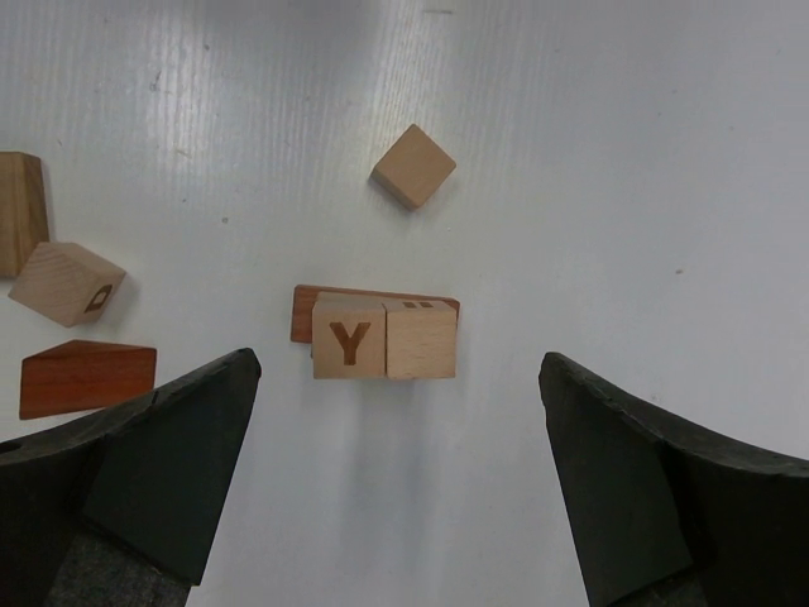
**Distance, please: fingertips to the reddish wedge. Report lengths in centimeters.**
18.1 centimetres

**Estimate the camera's range to the tan bar. Report lengths in centimeters.**
23.7 centimetres

**How much space is there between your fingertips and the tan cube in centimeters?**
17.8 centimetres

**Identify whether the tan bar is left or right of the gripper in the image.**
left

